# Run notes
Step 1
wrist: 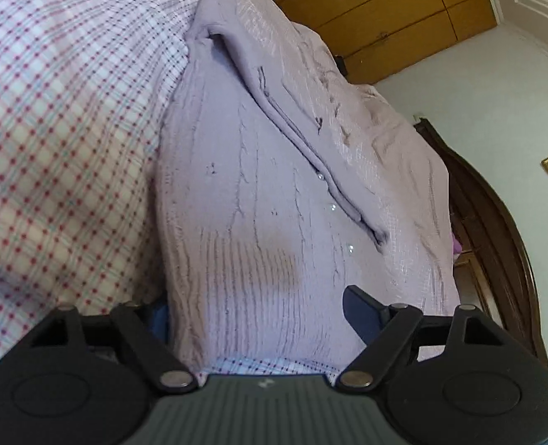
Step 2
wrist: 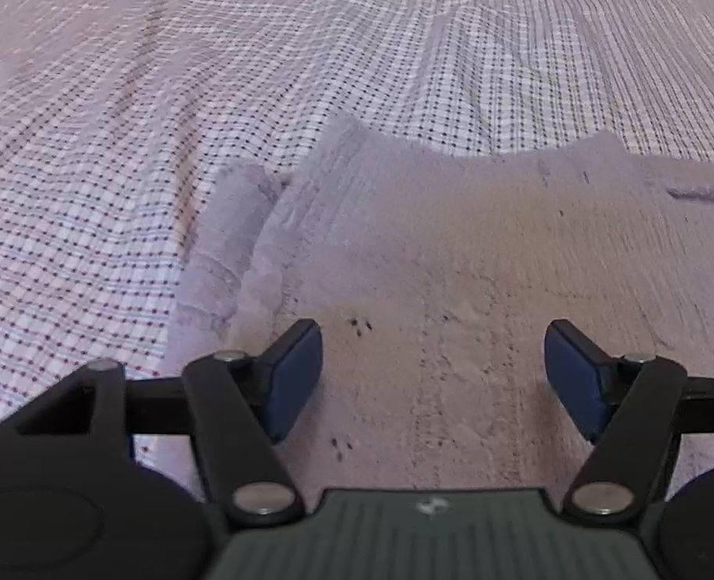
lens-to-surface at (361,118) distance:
30.0 centimetres
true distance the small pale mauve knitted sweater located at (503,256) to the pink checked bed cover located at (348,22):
25.6 centimetres
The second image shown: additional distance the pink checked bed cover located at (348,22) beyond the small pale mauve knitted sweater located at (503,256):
16.9 centimetres
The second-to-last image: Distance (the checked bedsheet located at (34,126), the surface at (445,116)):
312.2 centimetres
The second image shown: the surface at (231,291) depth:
20.2 centimetres
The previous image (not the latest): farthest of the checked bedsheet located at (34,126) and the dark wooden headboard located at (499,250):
The dark wooden headboard
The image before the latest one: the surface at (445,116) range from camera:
250.2 centimetres
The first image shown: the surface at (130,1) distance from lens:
15.7 centimetres
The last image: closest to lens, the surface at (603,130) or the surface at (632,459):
The surface at (632,459)
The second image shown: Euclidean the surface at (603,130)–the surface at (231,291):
21.6 centimetres
